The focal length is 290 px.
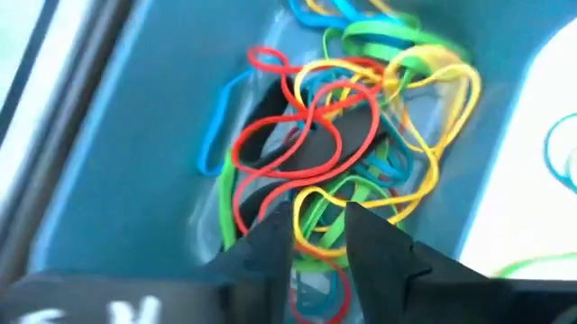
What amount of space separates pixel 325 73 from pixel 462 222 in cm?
9.2

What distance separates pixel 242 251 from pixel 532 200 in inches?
6.17

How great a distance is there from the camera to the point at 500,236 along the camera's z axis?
0.149 meters

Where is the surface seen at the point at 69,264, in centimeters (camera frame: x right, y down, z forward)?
(-8.3, 3.7, 10.9)

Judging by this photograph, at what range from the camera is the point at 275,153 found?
0.147 metres

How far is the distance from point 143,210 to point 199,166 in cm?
3.8

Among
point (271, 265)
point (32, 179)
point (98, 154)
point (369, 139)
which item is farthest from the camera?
point (32, 179)

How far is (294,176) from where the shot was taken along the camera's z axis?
14.0 centimetres

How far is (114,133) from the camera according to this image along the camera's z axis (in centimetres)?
11.3

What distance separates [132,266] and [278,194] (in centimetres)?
7.5

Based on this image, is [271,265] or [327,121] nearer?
[271,265]

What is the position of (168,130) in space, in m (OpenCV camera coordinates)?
(-0.058, -0.016, 0.138)

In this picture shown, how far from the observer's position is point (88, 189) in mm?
109

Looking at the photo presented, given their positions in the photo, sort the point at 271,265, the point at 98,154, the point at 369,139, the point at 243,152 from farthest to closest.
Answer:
the point at 243,152 → the point at 369,139 → the point at 98,154 → the point at 271,265

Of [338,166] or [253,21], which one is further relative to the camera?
[253,21]

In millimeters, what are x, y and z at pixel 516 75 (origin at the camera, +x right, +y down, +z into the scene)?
(92, -37, 118)

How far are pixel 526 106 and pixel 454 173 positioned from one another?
2.41 inches

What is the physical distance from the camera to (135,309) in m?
0.036

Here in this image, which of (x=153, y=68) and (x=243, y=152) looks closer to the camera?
(x=153, y=68)

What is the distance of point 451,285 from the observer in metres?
0.046

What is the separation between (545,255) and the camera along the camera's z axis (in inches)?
5.67

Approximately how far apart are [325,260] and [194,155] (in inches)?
3.54

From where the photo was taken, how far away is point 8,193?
0.189m
